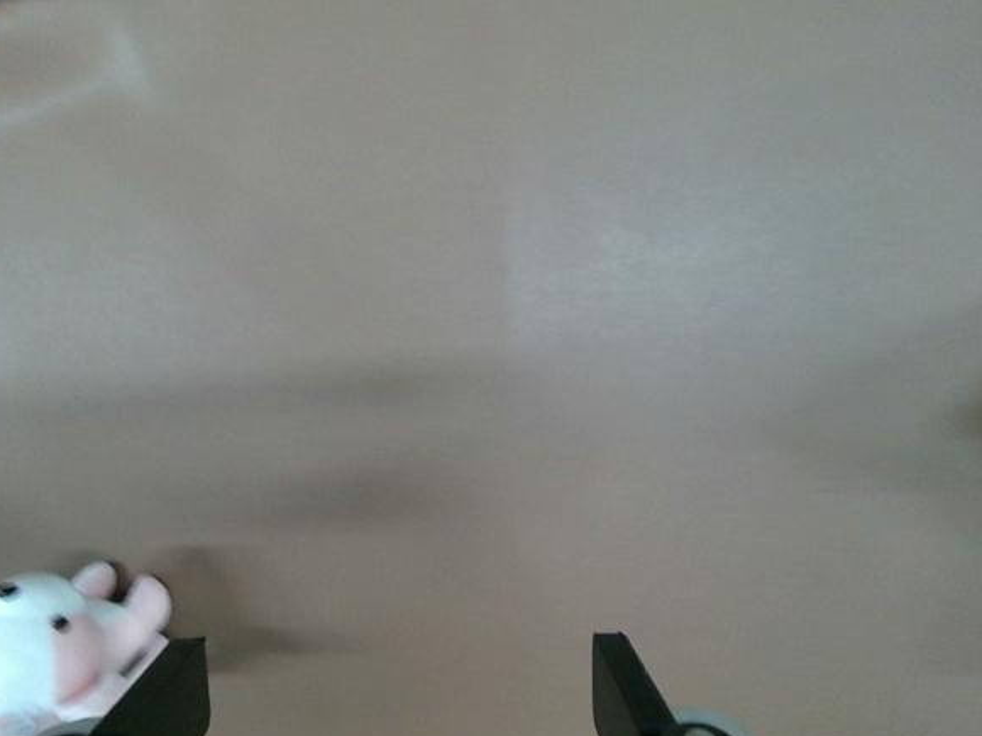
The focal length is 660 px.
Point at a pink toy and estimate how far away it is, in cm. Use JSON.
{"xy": [43, 655], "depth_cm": 44.7}
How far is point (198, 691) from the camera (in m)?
0.151
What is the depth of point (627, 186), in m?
0.497
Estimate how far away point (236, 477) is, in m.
0.566
